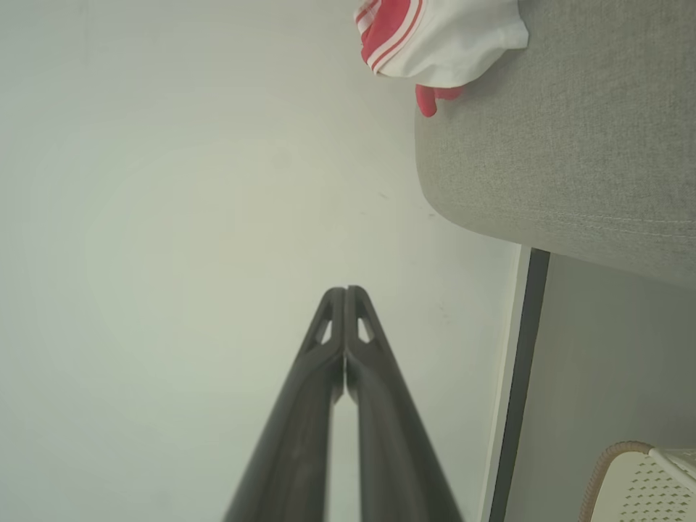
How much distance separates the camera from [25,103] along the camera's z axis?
0.516m

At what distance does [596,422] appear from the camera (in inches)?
21.24

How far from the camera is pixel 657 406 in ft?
1.439

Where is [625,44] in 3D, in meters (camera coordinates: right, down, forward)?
(0.117, -0.091, 0.140)

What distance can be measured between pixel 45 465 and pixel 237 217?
0.599 metres

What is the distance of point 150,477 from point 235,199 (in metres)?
0.571

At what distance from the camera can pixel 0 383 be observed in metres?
0.600

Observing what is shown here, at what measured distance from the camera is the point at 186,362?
0.645 metres

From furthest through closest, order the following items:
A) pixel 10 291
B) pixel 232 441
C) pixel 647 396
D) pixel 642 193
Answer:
1. pixel 232 441
2. pixel 10 291
3. pixel 647 396
4. pixel 642 193

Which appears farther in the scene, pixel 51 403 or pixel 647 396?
pixel 51 403

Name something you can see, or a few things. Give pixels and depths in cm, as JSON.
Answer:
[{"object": "wall", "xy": [111, 182], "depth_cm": 56.0}, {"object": "seat", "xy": [618, 130], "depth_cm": 15.5}]

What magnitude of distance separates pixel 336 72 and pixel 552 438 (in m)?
0.760

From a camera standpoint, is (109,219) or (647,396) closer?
(647,396)

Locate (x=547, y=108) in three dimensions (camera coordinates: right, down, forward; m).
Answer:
(0.111, -0.085, 0.191)

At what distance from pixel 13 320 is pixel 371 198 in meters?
0.642

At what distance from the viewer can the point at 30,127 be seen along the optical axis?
0.525m

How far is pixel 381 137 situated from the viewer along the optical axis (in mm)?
607

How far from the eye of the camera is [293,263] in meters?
0.634
